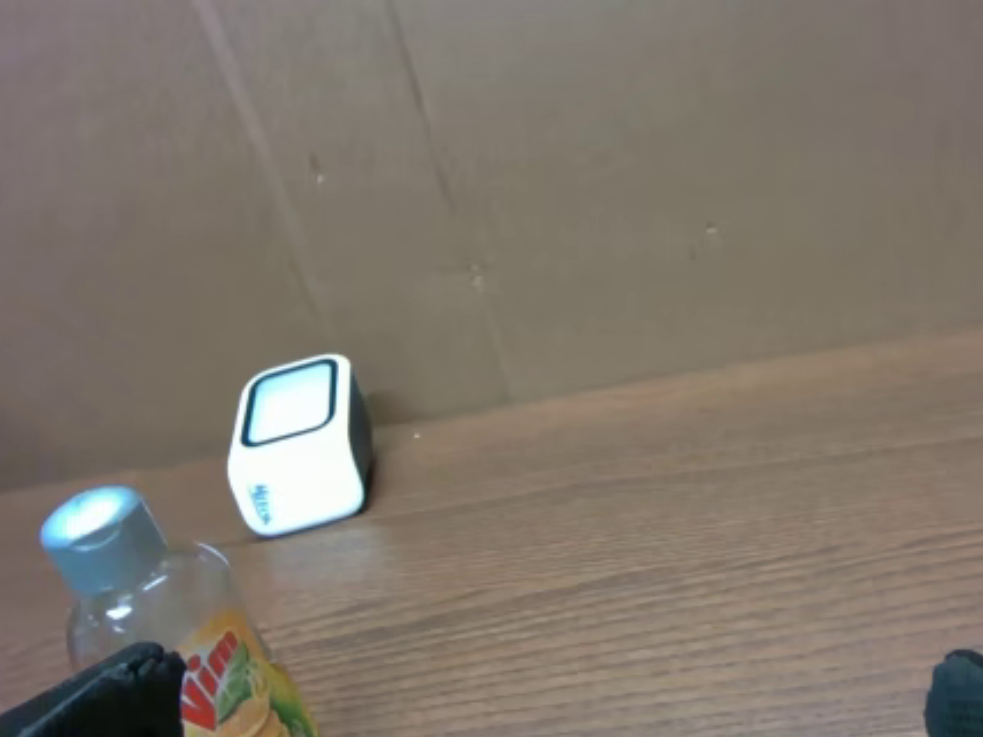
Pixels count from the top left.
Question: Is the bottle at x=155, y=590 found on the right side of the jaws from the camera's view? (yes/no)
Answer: no

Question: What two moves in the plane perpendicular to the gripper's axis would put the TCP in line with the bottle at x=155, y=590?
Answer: left: 14.5 cm, down: 9.2 cm

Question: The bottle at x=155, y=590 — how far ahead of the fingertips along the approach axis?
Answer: ~13.5 cm

